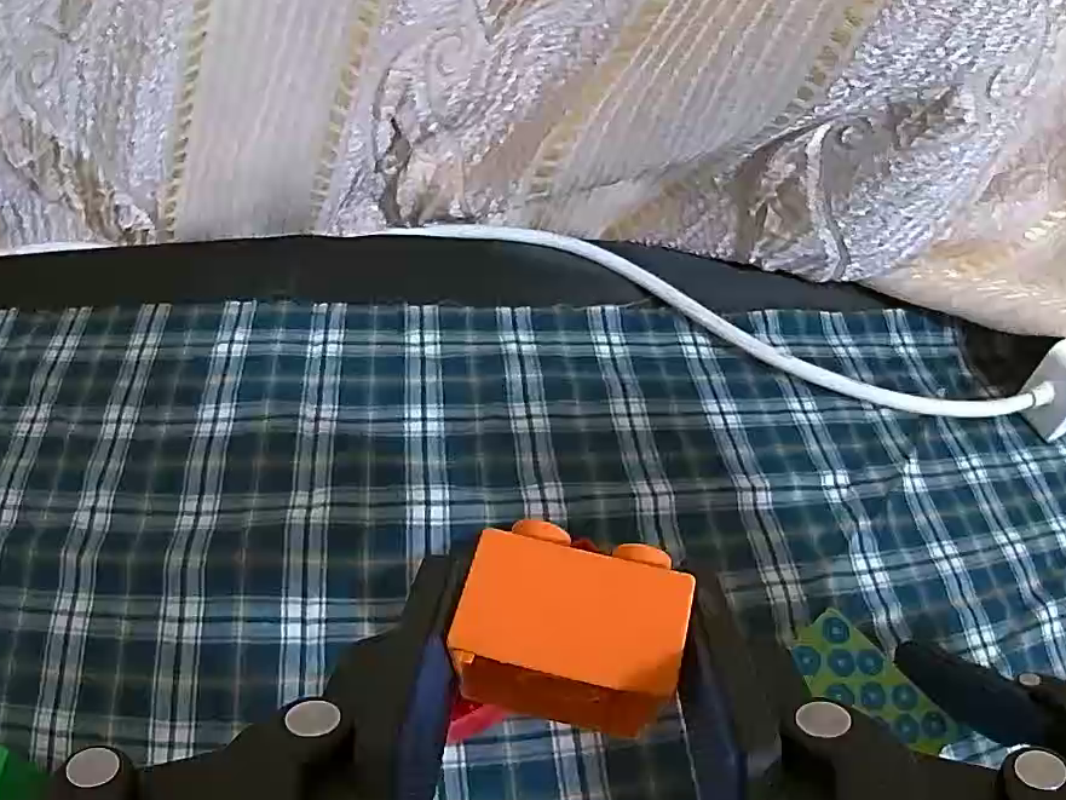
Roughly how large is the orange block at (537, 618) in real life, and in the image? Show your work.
Real size ≈ 3.1 cm
Edge pixels: (459, 601), (681, 652)
Size in pixels = √((681 - 459)² + (652 - 601)²) = 228 px
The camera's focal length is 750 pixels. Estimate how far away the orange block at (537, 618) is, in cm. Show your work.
Depth = focal length × real size / size in pixels = 750 × 3.1 / 228 = 10.2 cm
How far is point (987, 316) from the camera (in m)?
0.321
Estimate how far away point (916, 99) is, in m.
0.222
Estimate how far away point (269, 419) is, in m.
0.247
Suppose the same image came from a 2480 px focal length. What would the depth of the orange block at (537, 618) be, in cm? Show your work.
Depth = focal length × real size / size in pixels = 2480 × 3.1 / 228 = 33.7 cm
